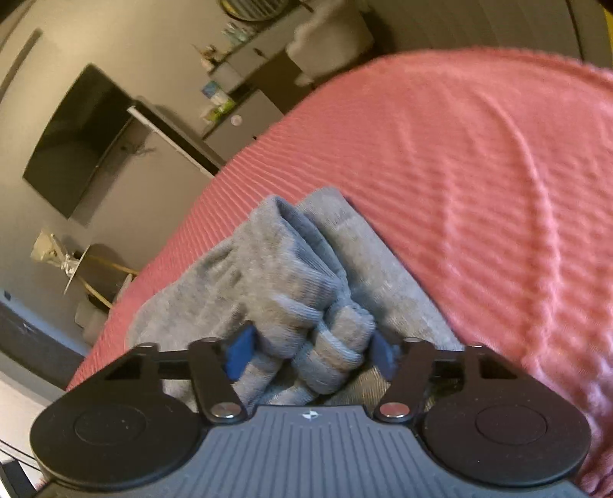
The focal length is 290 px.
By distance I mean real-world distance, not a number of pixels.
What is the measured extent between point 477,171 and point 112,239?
88.52 inches

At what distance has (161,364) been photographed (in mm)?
76

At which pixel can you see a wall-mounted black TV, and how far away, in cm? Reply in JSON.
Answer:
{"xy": [81, 138], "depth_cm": 126.7}

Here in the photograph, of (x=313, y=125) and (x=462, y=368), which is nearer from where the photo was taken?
(x=462, y=368)

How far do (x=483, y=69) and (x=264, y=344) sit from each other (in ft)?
1.26

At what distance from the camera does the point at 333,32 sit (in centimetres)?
97.0

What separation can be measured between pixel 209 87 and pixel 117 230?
1.21 m

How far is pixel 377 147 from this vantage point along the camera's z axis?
28.6 centimetres

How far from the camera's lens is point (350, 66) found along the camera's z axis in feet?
3.85

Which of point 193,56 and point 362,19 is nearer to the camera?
point 362,19

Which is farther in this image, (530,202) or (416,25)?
(416,25)

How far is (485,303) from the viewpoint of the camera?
0.14 m

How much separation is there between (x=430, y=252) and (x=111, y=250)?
226.2 cm

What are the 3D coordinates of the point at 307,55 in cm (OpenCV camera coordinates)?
(-1.1, -93.1, 106.7)

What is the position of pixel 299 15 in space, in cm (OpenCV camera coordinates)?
(-5.6, -125.3, 107.0)

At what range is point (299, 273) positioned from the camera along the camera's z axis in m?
0.14

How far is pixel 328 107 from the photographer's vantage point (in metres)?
0.46

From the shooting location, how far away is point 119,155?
1505mm
